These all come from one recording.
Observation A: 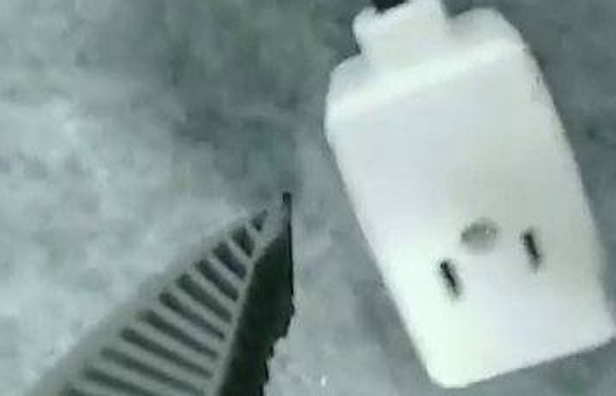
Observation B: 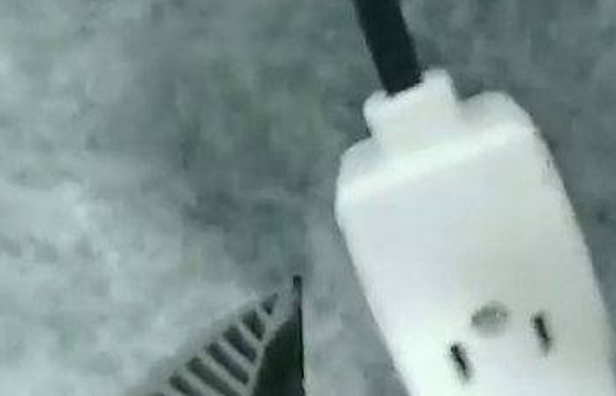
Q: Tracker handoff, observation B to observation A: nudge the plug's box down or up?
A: Up
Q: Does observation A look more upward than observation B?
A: No
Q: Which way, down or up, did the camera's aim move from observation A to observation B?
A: Up
